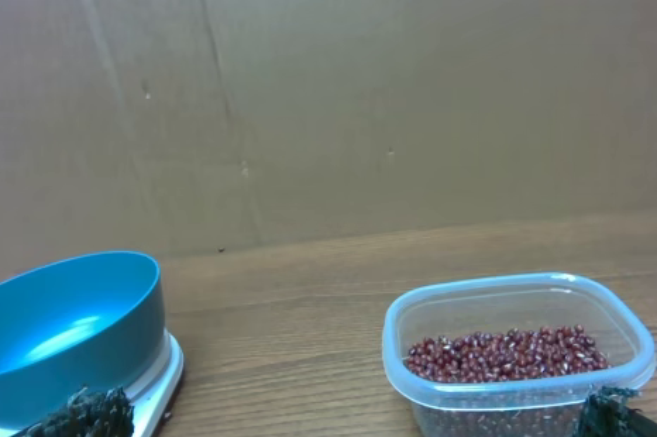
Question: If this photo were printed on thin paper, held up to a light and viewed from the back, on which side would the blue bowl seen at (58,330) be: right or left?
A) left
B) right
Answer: B

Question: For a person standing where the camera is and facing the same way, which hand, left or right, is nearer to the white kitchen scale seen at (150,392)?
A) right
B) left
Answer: B

